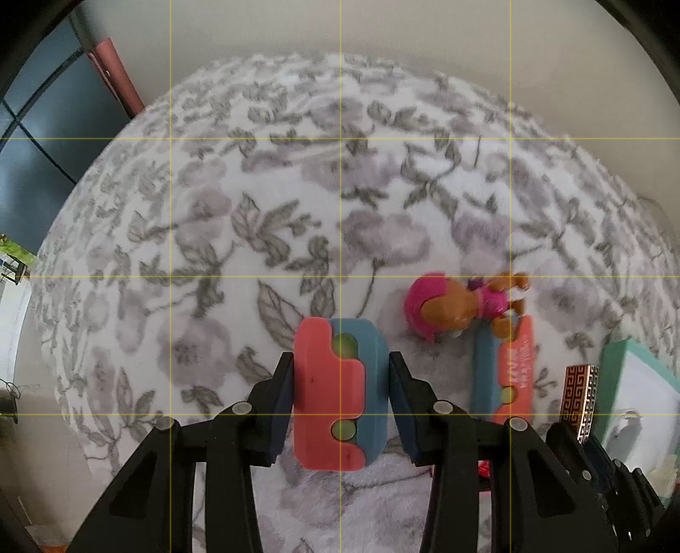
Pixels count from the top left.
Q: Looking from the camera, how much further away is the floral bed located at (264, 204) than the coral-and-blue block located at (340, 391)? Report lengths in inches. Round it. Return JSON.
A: {"answer_in": 4}
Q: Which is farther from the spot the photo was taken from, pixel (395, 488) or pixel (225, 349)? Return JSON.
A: {"answer": "pixel (225, 349)"}
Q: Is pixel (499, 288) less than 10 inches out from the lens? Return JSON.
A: {"answer": true}
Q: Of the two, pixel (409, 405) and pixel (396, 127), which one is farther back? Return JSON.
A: {"answer": "pixel (396, 127)"}
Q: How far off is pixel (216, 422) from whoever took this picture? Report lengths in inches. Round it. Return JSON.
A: {"answer_in": 3}
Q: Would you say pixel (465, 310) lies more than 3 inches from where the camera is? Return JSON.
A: {"answer": true}
